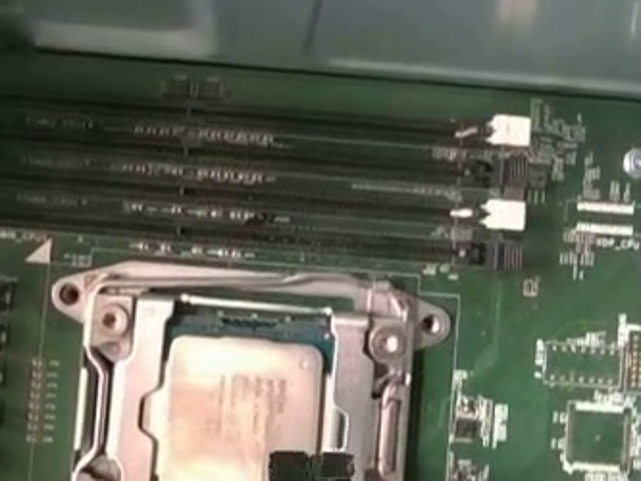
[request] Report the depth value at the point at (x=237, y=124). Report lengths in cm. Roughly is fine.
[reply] Roughly 20 centimetres from the viewpoint.
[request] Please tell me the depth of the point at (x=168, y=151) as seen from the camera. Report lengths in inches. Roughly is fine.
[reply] Its depth is about 8 inches.
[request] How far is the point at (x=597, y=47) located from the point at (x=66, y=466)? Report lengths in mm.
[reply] About 163 millimetres, straight-line.
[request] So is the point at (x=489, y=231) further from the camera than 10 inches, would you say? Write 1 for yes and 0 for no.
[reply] 0
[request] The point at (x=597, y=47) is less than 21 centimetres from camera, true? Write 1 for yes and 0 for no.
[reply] 1
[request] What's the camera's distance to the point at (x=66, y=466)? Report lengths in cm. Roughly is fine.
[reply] The depth is 19 centimetres.
